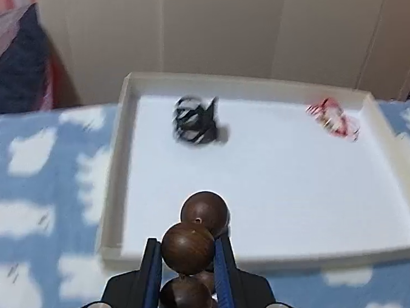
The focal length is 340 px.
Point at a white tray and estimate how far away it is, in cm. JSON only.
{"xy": [401, 173], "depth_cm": 35.2}
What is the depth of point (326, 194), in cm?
34.6
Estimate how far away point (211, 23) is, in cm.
105.9
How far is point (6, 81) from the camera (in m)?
0.810
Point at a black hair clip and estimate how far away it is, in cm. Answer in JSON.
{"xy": [195, 120], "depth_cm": 36.1}
